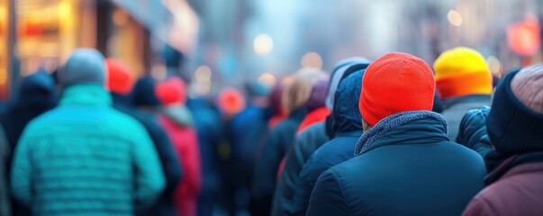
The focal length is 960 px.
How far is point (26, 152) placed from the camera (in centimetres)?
609

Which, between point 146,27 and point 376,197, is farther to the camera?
point 146,27

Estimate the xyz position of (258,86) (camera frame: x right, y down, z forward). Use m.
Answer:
(-0.19, -0.32, 14.60)

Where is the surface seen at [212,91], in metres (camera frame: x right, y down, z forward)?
(-2.85, -0.80, 45.88)

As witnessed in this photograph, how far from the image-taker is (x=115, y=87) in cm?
772

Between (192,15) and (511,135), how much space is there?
112ft

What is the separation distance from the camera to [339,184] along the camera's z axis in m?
3.62

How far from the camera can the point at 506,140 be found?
10.4 ft

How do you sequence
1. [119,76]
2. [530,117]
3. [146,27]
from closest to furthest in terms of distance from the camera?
[530,117]
[119,76]
[146,27]

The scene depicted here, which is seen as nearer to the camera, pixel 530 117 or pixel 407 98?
pixel 530 117

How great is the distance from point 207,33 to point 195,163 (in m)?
51.9

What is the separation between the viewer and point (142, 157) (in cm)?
626

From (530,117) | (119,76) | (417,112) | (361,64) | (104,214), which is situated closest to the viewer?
(530,117)

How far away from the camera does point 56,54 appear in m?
12.4

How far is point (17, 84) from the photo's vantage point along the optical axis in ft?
34.4

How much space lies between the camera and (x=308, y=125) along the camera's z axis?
641 centimetres

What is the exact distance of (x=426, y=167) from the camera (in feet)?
12.0

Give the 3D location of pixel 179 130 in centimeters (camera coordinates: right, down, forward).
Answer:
(-90, 22, 932)

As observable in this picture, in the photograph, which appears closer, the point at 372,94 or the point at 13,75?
the point at 372,94

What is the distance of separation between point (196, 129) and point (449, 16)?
121ft

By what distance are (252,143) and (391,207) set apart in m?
8.52

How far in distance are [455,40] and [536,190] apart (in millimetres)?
44822

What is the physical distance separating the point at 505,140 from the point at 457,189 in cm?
52
